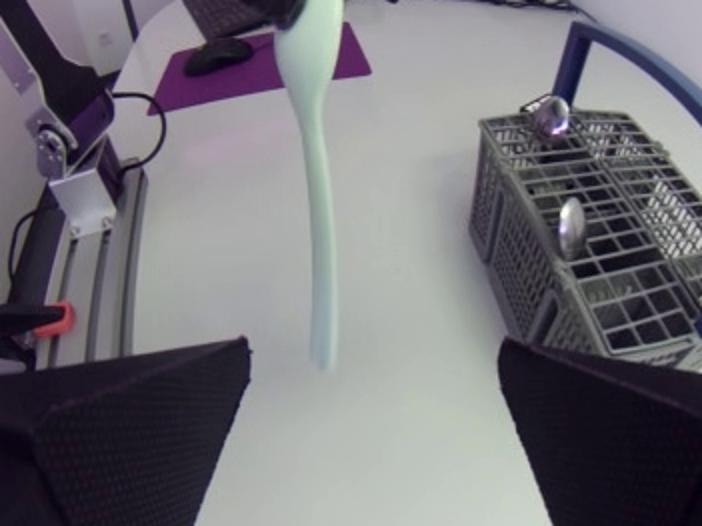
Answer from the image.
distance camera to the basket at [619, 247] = 24 cm
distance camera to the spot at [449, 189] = 46 cm
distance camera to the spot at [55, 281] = 37 cm
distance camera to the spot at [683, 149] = 49 cm
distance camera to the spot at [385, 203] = 45 cm
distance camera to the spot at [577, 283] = 23 cm
